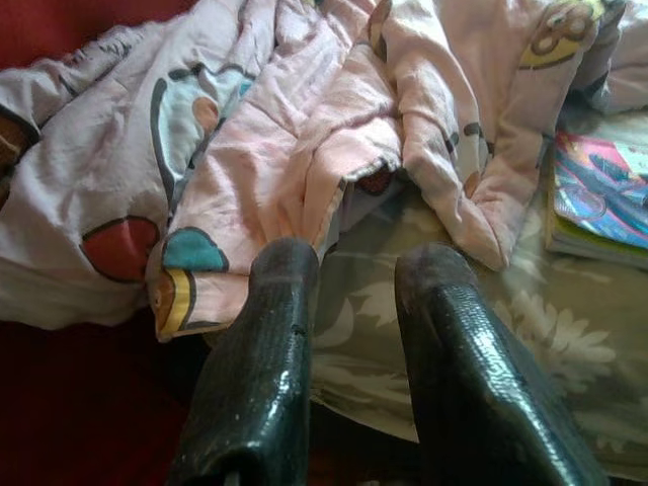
the spot at (562, 282)-the spot at (594, 92) closer to camera: the spot at (562, 282)
spatial distance the spot at (139, 102) to the spot at (638, 328): 43.7 cm
depth at the spot at (638, 328): 30.0 cm
distance from camera to the spot at (582, 250): 32.0 cm
the spot at (139, 102) observed depth: 35.0 cm
